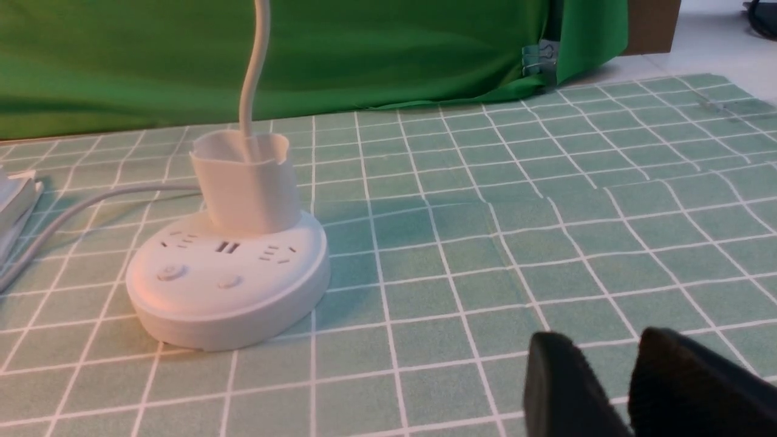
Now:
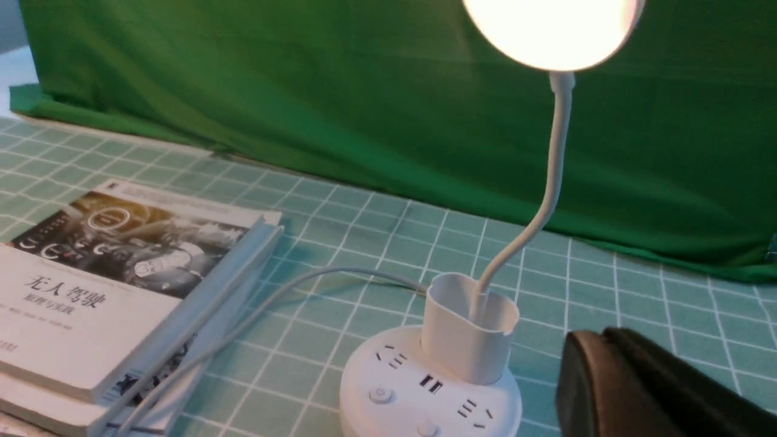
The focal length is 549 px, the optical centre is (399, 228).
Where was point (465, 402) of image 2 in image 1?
[266, 249]
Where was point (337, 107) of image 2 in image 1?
[67, 48]
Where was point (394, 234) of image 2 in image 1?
[174, 155]
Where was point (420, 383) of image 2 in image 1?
[216, 251]
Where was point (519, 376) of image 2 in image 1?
[326, 222]
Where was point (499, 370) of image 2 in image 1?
[295, 211]
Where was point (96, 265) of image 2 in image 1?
out of view
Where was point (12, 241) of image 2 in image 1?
out of view
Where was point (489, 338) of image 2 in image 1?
[265, 172]
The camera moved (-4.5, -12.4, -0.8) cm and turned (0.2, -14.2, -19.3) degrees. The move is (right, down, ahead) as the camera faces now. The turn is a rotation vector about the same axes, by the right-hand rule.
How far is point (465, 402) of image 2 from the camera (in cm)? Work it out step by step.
In image 1: (266, 249)
Lens distortion: small
Without the rotation = (266, 249) rotated by (-0.2, 14.2, 19.3) degrees = (402, 229)
Parallax in y = 229 - 402 = -173 px
Pixels from centre = 229 - 228 = 1 px
Depth = (focal length * move down - pixels from centre * move ahead) / parallax = (549 * (-12.4) - 1 * (-0.8)) / (-173) = (-6807.6 - (-0.8)) / (-173) = -6806.8 / (-173) = 39.3 cm
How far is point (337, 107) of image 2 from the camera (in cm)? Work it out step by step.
In image 1: (67, 48)
Lens distortion: small
Without the rotation = (67, 48) rotated by (-0.2, 14.2, 19.3) degrees = (297, -2)
Parallax in y = -2 - 107 = -109 px
Pixels from centre = -2 - 228 = -230 px
Depth = (focal length * move down - pixels from centre * move ahead) / parallax = (549 * (-12.4) - (-230) * (-0.8)) / (-109) = (-6807.6 - 184) / (-109) = -6991.6 / (-109) = 64.1 cm
